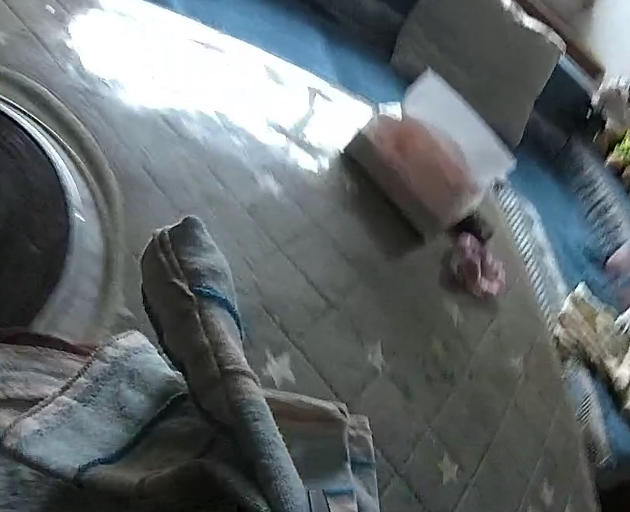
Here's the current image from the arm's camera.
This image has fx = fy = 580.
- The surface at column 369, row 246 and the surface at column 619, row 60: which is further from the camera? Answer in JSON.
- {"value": "surface at column 619, row 60"}
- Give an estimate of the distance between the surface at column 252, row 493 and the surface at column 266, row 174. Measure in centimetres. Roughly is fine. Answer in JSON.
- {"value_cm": 35}
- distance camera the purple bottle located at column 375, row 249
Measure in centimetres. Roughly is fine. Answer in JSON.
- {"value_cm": null}
